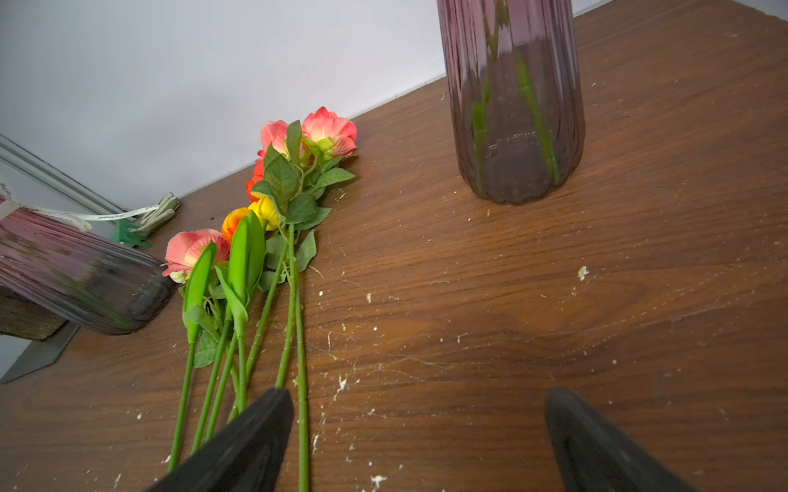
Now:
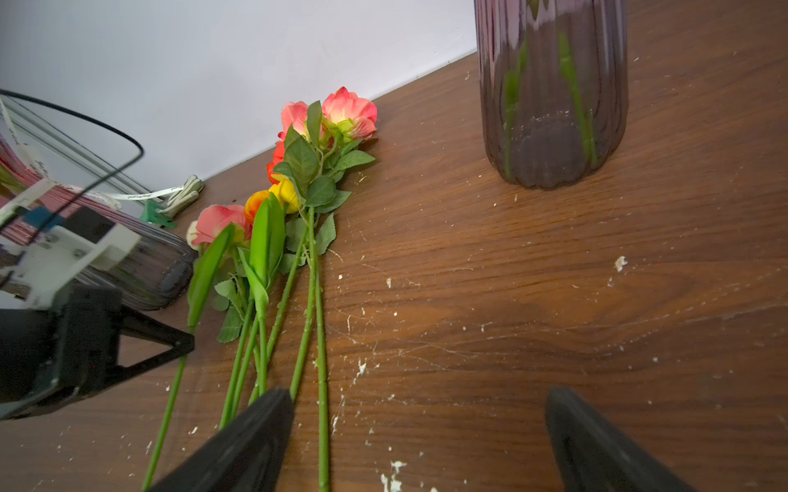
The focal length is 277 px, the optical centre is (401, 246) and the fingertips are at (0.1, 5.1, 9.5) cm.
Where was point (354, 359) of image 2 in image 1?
[334, 375]
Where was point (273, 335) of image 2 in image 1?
[252, 354]
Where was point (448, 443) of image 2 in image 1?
[427, 454]
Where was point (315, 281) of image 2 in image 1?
[295, 298]
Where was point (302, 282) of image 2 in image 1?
[282, 299]
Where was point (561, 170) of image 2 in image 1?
[528, 187]
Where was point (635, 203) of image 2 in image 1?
[595, 217]
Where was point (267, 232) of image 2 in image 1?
[246, 250]
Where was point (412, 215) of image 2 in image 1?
[391, 231]
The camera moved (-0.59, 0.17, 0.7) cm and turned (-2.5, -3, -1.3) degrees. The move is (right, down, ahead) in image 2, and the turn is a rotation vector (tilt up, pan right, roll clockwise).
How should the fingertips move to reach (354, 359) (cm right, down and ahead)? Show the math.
Match in image 1: (334, 375)
Lens distortion: small
With the camera's turn undone = (334, 375) rotated by (2.5, 3, 1.3) degrees = (348, 358)
Disparity in x = 348 - 354 = -6 px, too small to triangulate
Depth by eye ≈ 21.8 cm
Right of the camera ≈ -3.7 cm
Down from the camera ≈ 8.3 cm
From the fingertips = (right, down, depth) - fingertips = (-3.7, 8.3, 21.8) - (0.1, 5.1, 9.5) = (-3.8, 3.2, 12.3) cm
Between the fingers? no
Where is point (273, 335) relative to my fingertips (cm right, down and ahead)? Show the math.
Match in image 1: (252, 354)
Lens distortion: small
With the camera's turn undone = (252, 354) rotated by (2.5, 3, 1.3) degrees = (270, 335)
Disparity in x = 270 - 273 = -3 px, too small to triangulate
Depth by eye ≈ 26.5 cm
Right of the camera ≈ -12.3 cm
Down from the camera ≈ 8.0 cm
From the fingertips = (right, down, depth) - fingertips = (-12.3, 8.0, 26.5) - (0.1, 5.1, 9.5) = (-12.4, 2.9, 17.0) cm
Between the fingers? no
